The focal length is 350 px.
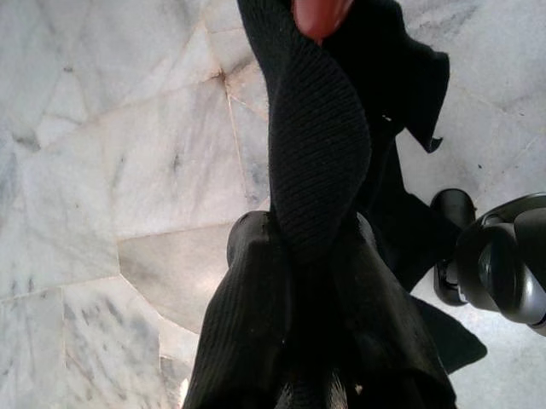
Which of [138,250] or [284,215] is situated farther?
[138,250]

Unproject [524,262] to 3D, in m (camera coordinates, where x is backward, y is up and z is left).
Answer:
(-0.249, -0.044, -0.178)

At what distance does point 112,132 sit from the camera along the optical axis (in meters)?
0.824

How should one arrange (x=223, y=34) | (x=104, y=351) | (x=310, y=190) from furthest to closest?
(x=104, y=351) > (x=223, y=34) > (x=310, y=190)

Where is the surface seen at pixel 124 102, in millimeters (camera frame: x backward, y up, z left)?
(-809, 234, 358)

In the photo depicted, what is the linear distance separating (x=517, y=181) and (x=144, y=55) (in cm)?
78.4

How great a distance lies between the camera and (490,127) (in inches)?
22.50

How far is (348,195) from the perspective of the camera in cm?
6.7

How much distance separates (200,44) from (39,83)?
0.494 m

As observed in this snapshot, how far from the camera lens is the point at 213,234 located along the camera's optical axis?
2.389 feet

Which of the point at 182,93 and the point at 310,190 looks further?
the point at 182,93

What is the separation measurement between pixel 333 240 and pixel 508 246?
0.849 feet

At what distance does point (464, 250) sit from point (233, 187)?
1.544ft

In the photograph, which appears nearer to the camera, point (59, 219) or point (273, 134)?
point (273, 134)

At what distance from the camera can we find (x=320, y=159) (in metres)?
0.064

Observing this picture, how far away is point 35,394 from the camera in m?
0.946

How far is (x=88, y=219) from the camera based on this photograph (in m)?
0.861

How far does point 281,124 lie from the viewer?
67 mm

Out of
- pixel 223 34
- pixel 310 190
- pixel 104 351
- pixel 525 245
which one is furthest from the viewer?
pixel 104 351

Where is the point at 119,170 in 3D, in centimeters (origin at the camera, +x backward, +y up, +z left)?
(-82.1, 7.5, 37.5)

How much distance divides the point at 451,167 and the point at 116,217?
0.729m

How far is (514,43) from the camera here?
1.826 ft

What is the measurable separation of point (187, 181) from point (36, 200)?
487 millimetres
